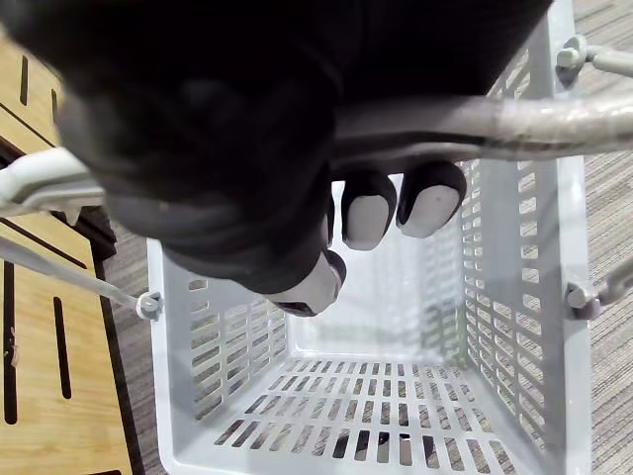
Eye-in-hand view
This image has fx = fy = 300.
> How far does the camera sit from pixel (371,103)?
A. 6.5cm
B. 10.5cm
A.
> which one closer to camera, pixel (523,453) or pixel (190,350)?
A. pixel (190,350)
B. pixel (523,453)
B.
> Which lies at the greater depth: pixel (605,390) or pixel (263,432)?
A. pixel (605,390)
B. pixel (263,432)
A.
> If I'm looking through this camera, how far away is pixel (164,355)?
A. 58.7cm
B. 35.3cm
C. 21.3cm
C.
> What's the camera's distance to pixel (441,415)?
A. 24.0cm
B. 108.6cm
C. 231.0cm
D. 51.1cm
A.
